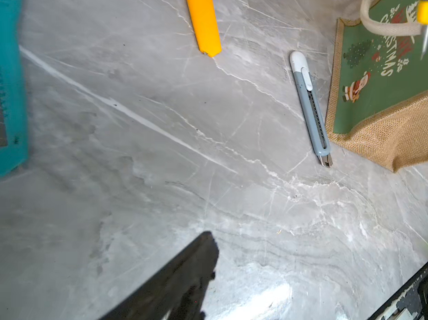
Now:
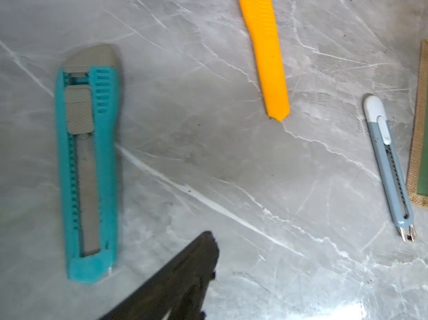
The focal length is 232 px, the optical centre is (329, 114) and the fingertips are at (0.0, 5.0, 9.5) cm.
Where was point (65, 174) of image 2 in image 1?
out of view
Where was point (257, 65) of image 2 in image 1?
[187, 3]
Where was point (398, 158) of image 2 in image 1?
[318, 104]
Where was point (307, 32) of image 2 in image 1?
out of view
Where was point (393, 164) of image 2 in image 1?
[314, 107]
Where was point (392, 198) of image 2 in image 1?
[313, 132]
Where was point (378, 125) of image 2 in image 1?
[302, 74]
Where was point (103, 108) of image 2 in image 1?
[4, 1]
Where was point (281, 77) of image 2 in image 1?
[213, 19]
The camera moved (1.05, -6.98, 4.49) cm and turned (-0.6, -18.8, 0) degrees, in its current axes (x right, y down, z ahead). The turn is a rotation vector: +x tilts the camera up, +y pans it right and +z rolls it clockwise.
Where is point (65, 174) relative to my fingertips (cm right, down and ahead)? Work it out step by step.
Same point in image 1: out of view, so can't triangulate
Depth by eye ≈ 15.8 cm
Right of the camera ≈ -18.0 cm
Down from the camera ≈ 3.9 cm
From the fingertips = (right, down, depth) - fingertips = (-18.0, 3.9, 15.8) - (0.0, 5.0, 9.5) = (-18.0, -1.1, 6.3) cm
Between the fingers? no
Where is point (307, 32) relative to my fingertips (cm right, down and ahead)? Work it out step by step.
Same point in image 1: out of view, so can't triangulate
Depth by eye ≈ 29.2 cm
Right of the camera ≈ -2.7 cm
Down from the camera ≈ -9.7 cm
From the fingertips = (right, down, depth) - fingertips = (-2.7, -9.7, 29.2) - (0.0, 5.0, 9.5) = (-2.7, -14.7, 19.7) cm
Between the fingers? no
